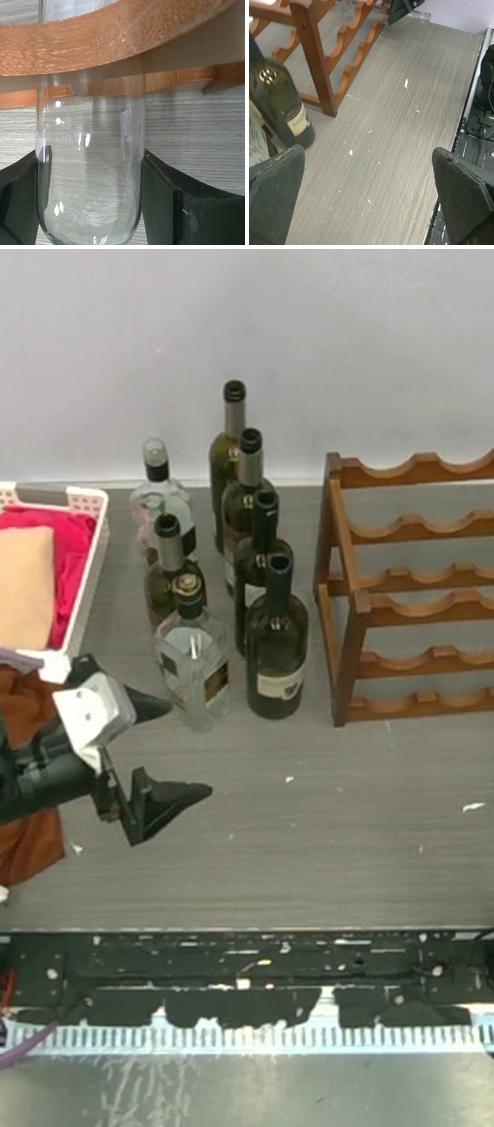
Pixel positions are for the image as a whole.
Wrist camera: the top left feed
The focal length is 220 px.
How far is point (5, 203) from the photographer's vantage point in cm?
7.4

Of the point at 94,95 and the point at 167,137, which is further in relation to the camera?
the point at 167,137

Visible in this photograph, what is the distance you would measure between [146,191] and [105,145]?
0.034m

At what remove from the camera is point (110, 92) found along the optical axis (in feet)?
0.360

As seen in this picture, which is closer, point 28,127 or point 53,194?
point 53,194

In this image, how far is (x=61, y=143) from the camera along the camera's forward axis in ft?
0.361

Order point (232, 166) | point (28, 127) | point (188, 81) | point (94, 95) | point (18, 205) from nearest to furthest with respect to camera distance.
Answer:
1. point (18, 205)
2. point (94, 95)
3. point (188, 81)
4. point (232, 166)
5. point (28, 127)

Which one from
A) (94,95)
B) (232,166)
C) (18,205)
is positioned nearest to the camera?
(18,205)

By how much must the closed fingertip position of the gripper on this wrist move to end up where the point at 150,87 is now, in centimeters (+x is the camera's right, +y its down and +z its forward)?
(4.3, -4.7, 2.7)

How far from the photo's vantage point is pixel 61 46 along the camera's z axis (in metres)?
0.068

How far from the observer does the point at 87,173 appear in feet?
0.360

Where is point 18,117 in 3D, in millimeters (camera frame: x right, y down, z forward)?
(-102, -5, 206)

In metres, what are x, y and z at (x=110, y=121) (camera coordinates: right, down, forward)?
(-0.006, -0.001, 0.112)

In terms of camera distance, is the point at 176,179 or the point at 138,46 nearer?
the point at 138,46

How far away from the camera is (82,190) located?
0.109 meters

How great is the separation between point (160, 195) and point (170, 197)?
0.53 inches

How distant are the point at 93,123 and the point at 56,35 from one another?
51 millimetres

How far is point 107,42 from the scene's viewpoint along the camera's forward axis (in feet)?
0.222

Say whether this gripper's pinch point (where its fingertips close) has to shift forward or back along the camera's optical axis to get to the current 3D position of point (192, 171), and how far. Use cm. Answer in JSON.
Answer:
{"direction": "forward", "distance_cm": 3.7}

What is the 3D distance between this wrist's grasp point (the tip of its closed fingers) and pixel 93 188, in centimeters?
4.1

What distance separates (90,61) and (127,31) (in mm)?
14

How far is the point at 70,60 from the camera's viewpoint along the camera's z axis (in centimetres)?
6.8

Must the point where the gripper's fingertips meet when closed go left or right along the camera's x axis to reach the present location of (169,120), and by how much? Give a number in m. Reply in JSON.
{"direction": "right", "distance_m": 0.059}

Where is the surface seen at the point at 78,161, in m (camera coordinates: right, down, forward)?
(-0.022, 0.019, 0.110)

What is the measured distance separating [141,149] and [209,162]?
0.277 feet

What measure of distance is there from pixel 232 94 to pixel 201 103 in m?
0.022

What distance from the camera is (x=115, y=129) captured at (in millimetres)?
113
